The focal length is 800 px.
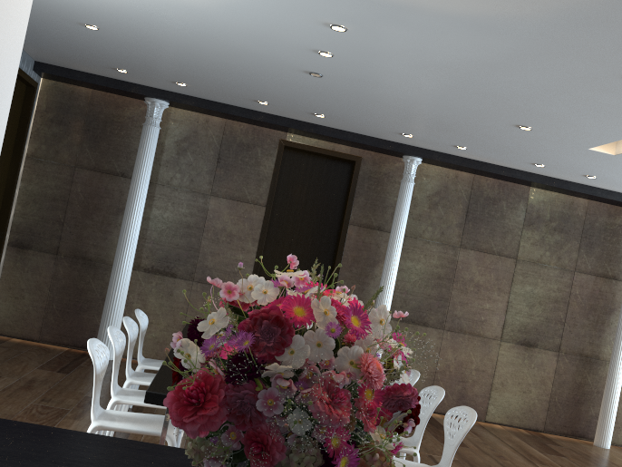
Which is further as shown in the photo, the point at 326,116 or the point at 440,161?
the point at 440,161

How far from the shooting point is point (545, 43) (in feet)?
15.3

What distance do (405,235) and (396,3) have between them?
204 inches

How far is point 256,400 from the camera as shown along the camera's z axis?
4.92 ft

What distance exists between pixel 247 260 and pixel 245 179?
0.93 m

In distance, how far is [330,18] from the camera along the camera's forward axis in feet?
16.6

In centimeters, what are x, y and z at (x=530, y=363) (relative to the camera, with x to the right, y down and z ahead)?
(267, 157, 962)

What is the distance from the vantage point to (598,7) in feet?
13.0

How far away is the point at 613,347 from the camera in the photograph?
31.2 ft

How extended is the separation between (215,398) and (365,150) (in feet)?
26.4

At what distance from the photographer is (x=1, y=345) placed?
8.43 metres

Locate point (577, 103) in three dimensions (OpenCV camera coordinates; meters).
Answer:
(1.95, -0.95, 5.83)

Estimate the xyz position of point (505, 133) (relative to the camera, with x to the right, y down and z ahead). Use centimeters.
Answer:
(180, -92, 739)

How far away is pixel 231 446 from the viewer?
5.13 feet

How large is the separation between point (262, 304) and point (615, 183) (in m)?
8.02

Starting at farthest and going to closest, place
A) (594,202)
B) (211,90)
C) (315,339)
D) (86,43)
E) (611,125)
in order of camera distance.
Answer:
(594,202), (211,90), (86,43), (611,125), (315,339)

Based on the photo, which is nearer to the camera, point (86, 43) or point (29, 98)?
point (86, 43)

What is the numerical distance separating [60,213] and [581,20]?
655cm

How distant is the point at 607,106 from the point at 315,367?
4828mm

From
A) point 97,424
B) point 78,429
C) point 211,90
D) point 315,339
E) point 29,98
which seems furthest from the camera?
point 29,98

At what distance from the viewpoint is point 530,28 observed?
4.47m

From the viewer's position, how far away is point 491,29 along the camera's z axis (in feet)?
15.2

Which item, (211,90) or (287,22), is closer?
(287,22)
